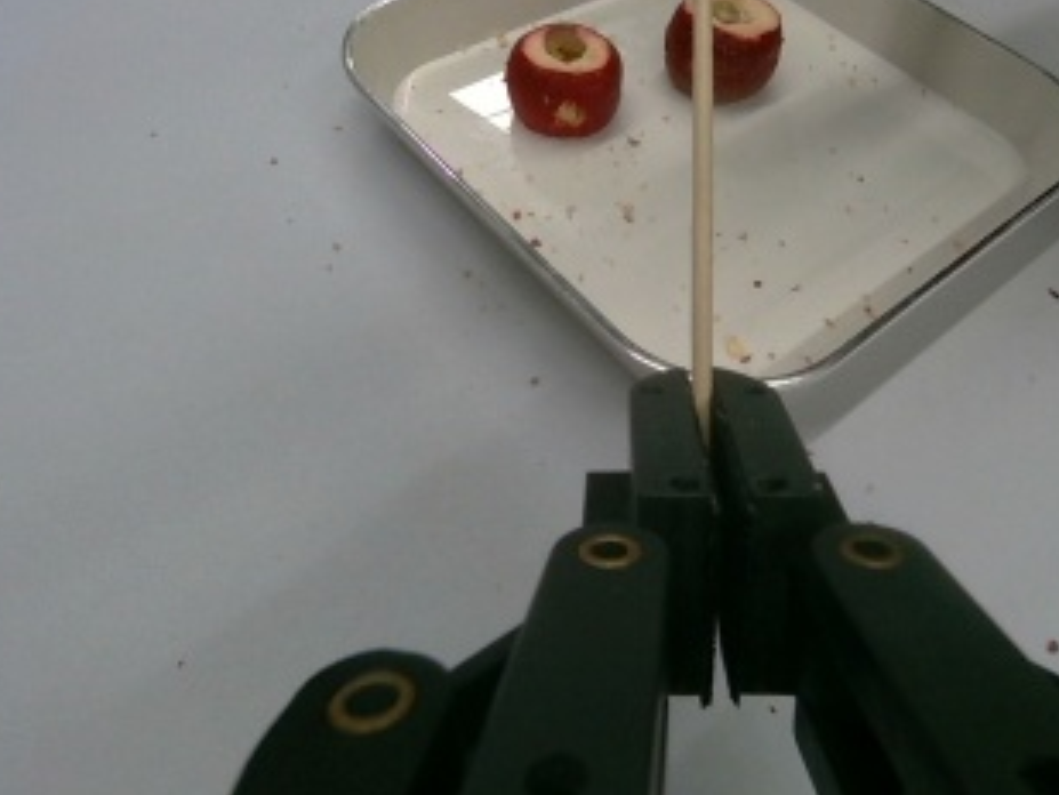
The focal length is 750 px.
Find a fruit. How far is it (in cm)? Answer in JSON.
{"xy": [563, 70], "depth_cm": 17.7}
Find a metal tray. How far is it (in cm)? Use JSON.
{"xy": [909, 142], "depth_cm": 20.2}
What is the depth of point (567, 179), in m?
0.18
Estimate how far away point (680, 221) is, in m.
0.18
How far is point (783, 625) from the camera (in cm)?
7.5
